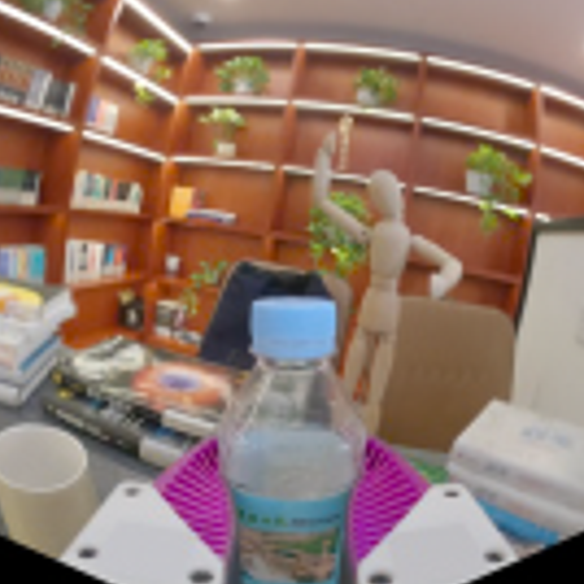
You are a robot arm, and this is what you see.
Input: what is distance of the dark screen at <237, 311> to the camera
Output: 102.3 centimetres
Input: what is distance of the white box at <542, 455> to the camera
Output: 30.9 centimetres
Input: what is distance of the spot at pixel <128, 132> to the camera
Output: 216.2 centimetres
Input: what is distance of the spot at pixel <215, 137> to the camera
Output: 242.6 centimetres
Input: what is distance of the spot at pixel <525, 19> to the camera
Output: 136.9 centimetres
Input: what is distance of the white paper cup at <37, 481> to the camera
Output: 22.5 centimetres
